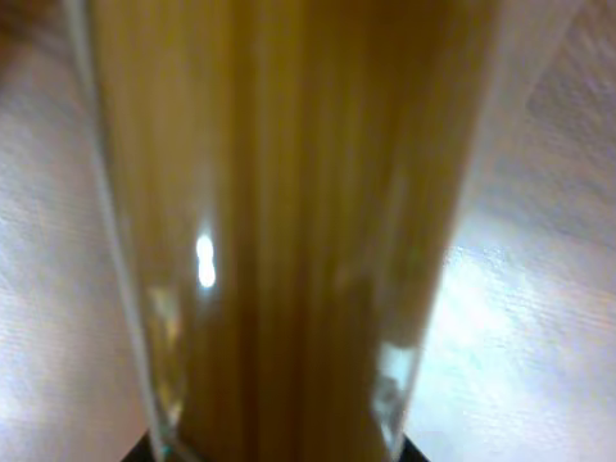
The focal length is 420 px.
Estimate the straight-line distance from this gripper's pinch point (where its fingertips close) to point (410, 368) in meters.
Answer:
0.053

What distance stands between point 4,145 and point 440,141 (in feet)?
0.301

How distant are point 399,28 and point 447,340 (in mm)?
89

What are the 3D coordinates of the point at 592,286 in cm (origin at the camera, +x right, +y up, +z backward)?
(8.0, -1.6, -12.2)

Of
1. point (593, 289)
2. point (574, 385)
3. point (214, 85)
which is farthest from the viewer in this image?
point (574, 385)

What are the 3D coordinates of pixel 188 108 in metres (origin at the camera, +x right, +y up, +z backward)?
(-0.023, 0.023, -0.078)

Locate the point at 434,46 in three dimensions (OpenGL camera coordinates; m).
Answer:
(0.024, 0.035, -0.081)

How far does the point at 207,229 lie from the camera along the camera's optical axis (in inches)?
3.53

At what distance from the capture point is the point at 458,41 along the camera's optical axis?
0.081 metres

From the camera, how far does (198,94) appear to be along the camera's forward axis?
0.077 meters

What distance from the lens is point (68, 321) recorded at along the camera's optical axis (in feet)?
0.348

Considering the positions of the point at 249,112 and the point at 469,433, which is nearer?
the point at 249,112

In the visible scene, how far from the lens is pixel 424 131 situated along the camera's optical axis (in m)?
0.090

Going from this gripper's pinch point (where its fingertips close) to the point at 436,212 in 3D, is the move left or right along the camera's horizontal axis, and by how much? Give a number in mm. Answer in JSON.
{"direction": "right", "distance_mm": 38}

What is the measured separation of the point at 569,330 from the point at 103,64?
0.143 m

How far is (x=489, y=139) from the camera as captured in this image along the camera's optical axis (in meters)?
0.095

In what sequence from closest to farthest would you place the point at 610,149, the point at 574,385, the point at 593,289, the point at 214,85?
the point at 214,85
the point at 610,149
the point at 593,289
the point at 574,385

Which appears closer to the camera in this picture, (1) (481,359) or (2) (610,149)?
(2) (610,149)

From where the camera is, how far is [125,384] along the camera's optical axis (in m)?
0.120

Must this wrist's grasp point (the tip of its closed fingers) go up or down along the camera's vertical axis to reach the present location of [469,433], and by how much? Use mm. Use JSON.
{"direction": "down", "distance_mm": 38}

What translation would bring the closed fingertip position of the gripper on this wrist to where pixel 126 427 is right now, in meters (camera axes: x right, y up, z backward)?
(-0.051, -0.029, -0.035)

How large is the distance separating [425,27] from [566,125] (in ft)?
0.138

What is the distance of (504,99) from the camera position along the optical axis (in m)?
0.090

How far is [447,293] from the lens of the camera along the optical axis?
4.60 inches

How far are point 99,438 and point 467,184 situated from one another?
135 mm

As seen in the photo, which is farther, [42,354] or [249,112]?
[42,354]

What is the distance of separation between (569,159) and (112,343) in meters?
0.125
